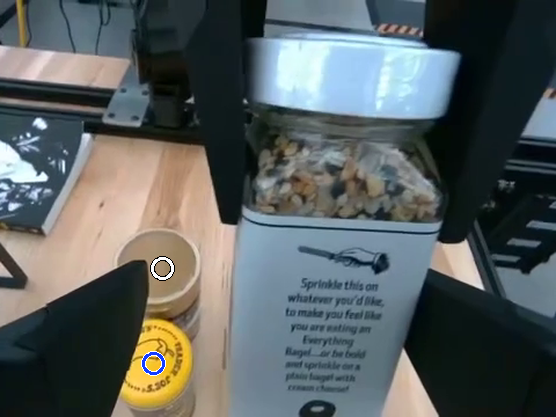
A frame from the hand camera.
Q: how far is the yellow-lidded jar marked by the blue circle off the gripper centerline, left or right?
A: Left 2.1 in.
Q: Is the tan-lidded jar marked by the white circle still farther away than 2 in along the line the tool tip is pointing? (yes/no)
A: Yes.
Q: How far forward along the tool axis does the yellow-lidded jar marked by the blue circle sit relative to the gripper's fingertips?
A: 2.8 in.
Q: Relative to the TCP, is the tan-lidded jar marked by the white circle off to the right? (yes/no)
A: No.
